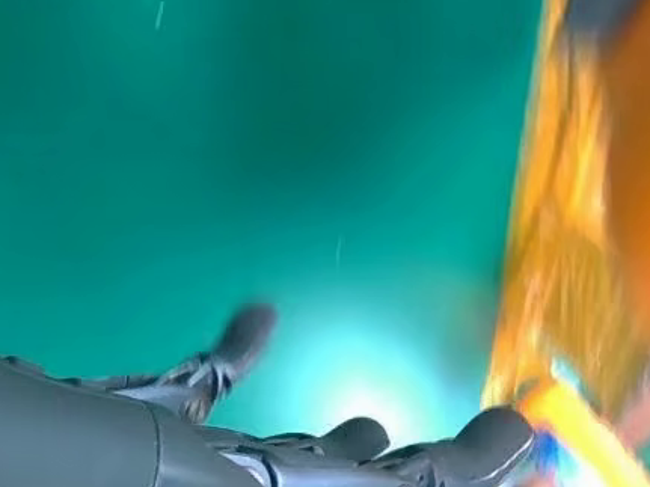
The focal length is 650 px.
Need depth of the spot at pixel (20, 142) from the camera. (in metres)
0.268m
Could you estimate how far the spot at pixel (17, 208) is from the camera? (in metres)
0.283m
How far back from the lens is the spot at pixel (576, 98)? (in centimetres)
38.5cm
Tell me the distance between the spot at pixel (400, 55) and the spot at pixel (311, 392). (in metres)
0.239m
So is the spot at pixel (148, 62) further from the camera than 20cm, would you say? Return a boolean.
true
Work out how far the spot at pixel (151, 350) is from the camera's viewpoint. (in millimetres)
362mm
